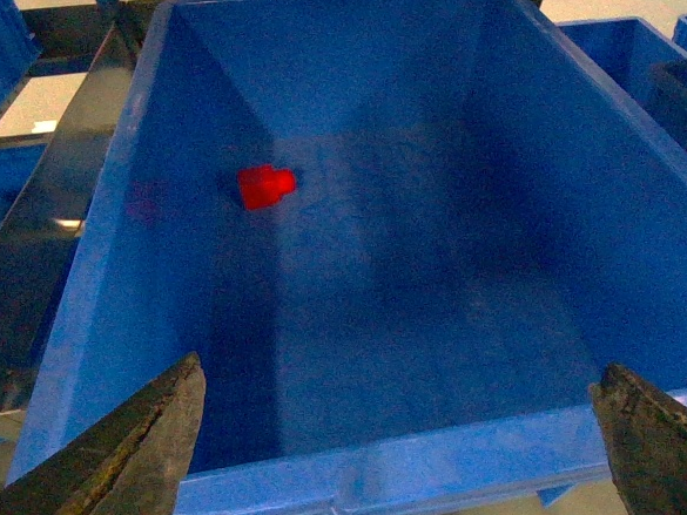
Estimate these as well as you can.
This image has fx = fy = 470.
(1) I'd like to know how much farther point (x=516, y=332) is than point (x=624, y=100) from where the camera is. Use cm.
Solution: 7.3 centimetres
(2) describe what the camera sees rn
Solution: A mostly empty blue bin seen from above with a small red object inside near its left side, dark gripper fingers at the lower corners, and parts of other blue containers around the edges.
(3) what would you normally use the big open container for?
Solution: Holding or storing items
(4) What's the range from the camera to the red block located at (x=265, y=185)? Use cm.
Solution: 50.5 centimetres
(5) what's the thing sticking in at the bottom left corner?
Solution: It looks like one of the gripper's fingers, dark and rough-textured.
